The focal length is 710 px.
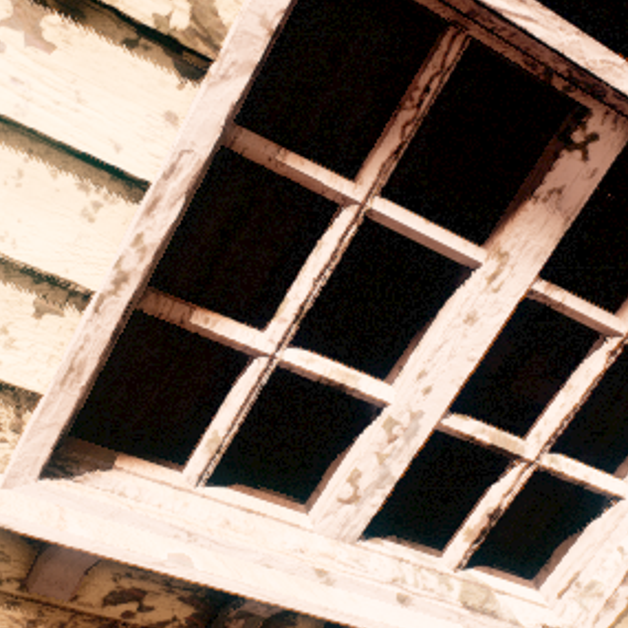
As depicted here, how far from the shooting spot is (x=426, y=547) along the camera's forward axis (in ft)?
5.85

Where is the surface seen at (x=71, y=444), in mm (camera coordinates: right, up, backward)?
(-469, -243, -1335)

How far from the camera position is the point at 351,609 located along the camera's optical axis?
1.52 m

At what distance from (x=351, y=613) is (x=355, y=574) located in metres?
0.08

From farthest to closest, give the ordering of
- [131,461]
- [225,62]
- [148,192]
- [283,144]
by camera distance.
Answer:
1. [131,461]
2. [283,144]
3. [148,192]
4. [225,62]

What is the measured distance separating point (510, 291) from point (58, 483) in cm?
92

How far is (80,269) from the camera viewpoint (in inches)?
43.9

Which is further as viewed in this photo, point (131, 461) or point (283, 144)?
point (131, 461)

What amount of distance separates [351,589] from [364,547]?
0.10 m

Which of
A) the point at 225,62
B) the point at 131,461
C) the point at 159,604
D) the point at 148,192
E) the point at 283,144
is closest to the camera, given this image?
the point at 225,62

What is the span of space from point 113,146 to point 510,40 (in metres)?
0.67

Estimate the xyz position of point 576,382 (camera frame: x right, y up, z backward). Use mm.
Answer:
(541, -130, -1622)

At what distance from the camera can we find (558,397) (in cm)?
165

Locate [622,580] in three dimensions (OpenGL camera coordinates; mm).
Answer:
(671, -579, -1787)

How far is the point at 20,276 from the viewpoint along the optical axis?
111cm

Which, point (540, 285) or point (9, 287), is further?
point (540, 285)

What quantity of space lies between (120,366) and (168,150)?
54 cm

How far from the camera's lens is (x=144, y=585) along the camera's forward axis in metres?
1.46

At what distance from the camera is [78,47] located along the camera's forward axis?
97cm

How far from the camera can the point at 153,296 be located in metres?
1.24

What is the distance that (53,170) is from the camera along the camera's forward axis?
3.42ft

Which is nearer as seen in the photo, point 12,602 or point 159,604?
point 12,602

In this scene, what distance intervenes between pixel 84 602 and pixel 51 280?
0.69 meters
